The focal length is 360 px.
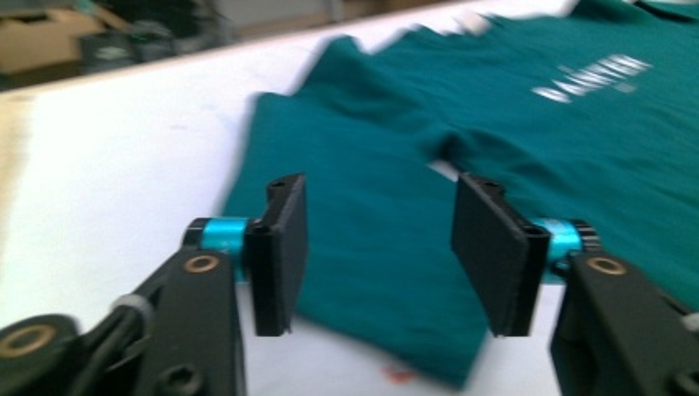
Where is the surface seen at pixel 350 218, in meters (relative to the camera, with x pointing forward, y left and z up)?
(0.184, 0.000, -0.011)

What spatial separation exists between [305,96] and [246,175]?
10.4 cm

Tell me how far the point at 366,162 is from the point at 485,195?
0.432 ft

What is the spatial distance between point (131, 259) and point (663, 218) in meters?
0.265

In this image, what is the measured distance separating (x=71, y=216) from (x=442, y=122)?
0.226 meters

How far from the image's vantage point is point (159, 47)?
143.8cm

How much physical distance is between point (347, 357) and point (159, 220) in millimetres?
126

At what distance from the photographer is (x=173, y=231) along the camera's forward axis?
7.26 inches

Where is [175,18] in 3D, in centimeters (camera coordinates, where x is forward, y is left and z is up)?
(233.5, 114.5, 117.7)

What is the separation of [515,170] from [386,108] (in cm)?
9.9

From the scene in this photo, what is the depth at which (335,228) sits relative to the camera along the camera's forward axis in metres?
0.179

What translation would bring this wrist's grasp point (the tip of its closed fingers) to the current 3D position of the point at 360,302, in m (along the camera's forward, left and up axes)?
(0.035, 0.005, -0.036)

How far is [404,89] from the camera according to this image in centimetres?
26.1

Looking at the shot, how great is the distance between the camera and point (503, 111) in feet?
0.849

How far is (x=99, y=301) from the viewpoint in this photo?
0.154 m

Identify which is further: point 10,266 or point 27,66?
point 27,66

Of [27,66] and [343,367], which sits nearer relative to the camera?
[343,367]

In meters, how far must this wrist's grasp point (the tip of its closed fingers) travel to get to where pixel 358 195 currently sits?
0.085

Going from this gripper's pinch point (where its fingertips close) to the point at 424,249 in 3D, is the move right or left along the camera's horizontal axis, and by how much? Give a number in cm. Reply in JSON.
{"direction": "right", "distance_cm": 2.6}

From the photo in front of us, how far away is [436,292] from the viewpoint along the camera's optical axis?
0.497 feet

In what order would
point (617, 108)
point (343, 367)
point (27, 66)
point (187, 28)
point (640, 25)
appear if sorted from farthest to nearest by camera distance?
point (187, 28)
point (27, 66)
point (640, 25)
point (617, 108)
point (343, 367)

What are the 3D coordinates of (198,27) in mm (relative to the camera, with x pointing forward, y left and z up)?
(2395, 1018, 1151)

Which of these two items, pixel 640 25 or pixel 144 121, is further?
pixel 640 25

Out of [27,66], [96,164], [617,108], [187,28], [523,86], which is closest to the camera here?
[96,164]

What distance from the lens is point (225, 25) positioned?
162.1 cm

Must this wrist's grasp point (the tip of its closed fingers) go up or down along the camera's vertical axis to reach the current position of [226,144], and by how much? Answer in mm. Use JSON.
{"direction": "up", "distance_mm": 44}

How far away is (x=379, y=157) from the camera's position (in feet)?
0.734
